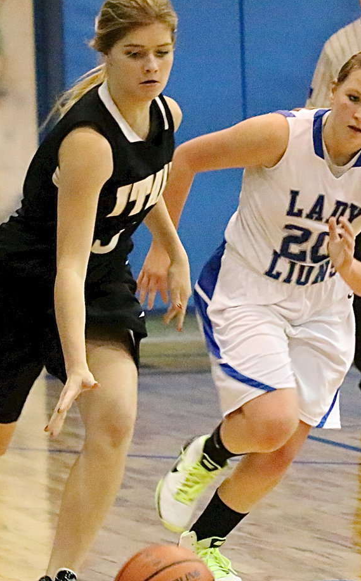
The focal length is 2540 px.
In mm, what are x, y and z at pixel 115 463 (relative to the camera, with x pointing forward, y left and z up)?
(5681, 146, -388)

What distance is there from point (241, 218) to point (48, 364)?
5.02ft

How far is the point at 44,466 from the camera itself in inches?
406

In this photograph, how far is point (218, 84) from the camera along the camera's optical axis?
15821 millimetres

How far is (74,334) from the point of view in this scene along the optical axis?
536 centimetres

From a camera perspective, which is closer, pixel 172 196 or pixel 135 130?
pixel 135 130

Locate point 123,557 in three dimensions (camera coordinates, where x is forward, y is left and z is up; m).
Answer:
(7.54, 0.17, -0.79)

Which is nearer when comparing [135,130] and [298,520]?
[135,130]

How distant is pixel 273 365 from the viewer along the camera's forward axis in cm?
682

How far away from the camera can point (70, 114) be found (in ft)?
19.0

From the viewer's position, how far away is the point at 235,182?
1598 centimetres

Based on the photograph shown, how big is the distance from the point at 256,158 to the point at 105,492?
164 centimetres

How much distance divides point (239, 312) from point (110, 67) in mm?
1450

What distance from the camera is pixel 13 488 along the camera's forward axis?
958 cm

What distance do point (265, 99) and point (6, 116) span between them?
5.36ft

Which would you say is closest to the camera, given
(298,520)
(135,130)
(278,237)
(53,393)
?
(135,130)

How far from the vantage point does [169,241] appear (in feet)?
21.4

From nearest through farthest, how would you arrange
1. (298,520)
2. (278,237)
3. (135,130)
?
(135,130) < (278,237) < (298,520)

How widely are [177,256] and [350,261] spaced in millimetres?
445

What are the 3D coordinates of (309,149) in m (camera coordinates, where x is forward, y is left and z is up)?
(7.06, -0.36, 0.39)

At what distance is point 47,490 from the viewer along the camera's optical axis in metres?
9.42

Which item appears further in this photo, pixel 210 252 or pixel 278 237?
pixel 210 252

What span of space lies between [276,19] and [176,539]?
8259mm
